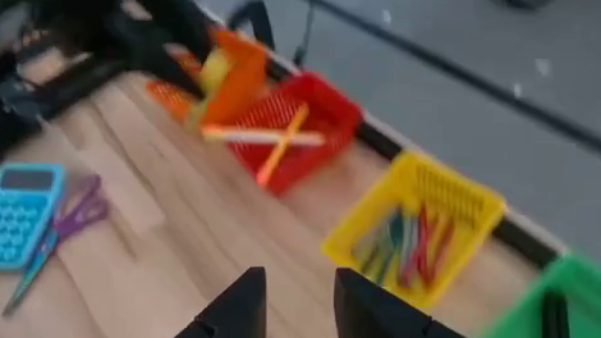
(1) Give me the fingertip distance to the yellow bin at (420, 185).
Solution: 394 millimetres
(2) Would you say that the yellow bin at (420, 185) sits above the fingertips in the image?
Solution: yes
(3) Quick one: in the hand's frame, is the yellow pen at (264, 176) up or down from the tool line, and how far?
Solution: down by 68 millimetres
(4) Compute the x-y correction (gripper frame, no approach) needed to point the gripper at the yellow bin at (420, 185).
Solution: right by 163 millimetres and down by 80 millimetres
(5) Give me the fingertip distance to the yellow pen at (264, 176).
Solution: 352 millimetres
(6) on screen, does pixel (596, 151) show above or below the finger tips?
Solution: above
